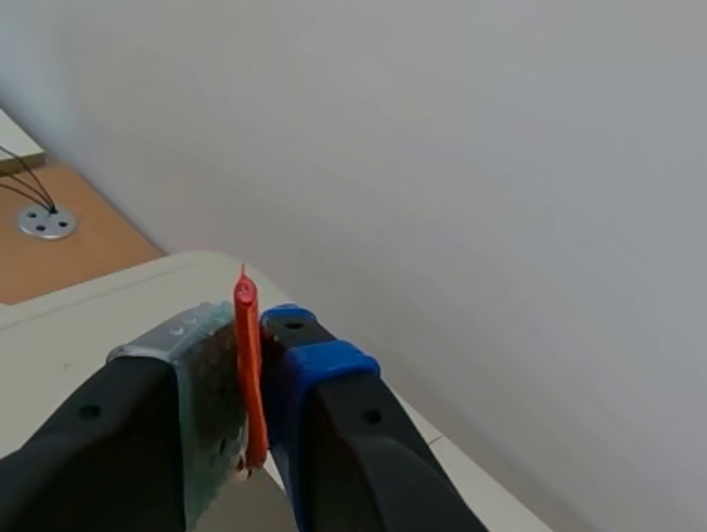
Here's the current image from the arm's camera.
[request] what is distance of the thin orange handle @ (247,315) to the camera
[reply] 11.5 centimetres.
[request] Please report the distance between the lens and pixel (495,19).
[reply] 58.8 centimetres.
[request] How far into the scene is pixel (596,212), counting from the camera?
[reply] 57.9 centimetres.
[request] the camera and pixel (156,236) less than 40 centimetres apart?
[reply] No.
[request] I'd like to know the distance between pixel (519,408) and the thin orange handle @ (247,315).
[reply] 59.9 centimetres.
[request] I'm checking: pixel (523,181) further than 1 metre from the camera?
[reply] No.
